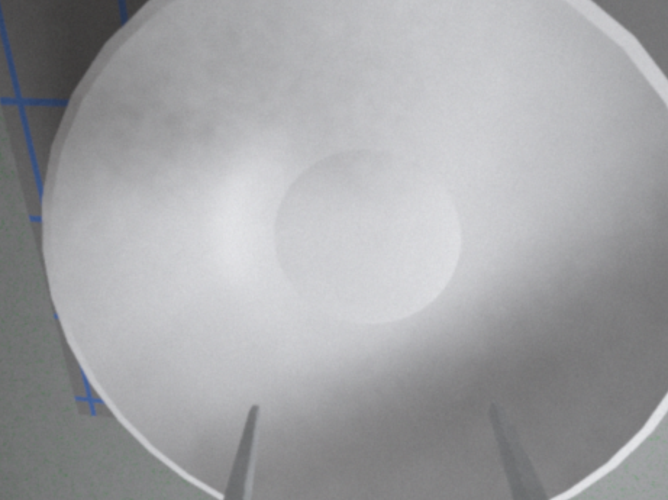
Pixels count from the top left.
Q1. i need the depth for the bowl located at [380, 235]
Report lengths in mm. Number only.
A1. 186

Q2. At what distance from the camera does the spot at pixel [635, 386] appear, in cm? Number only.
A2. 14.0

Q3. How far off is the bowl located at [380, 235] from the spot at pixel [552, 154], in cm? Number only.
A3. 7.2

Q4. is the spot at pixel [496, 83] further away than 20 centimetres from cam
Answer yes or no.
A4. no

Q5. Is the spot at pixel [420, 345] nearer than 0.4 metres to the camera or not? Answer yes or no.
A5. yes

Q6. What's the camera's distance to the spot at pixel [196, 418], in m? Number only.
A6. 0.183

